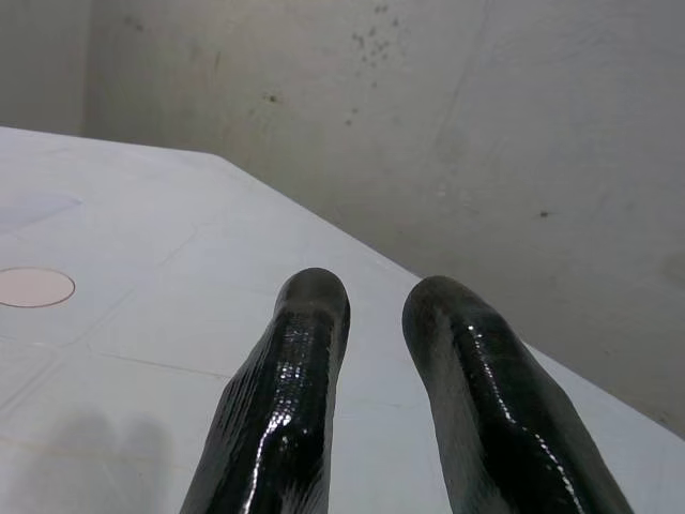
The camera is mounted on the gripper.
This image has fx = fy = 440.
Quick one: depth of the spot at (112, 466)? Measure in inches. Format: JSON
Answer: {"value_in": 7.9}
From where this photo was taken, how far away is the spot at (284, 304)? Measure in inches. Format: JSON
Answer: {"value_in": 3.3}
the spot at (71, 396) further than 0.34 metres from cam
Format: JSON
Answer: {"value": false}
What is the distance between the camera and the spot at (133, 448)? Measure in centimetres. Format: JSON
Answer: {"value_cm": 21.3}
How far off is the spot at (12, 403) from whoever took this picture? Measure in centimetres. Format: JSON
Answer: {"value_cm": 21.5}
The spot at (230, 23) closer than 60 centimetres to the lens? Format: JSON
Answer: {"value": false}
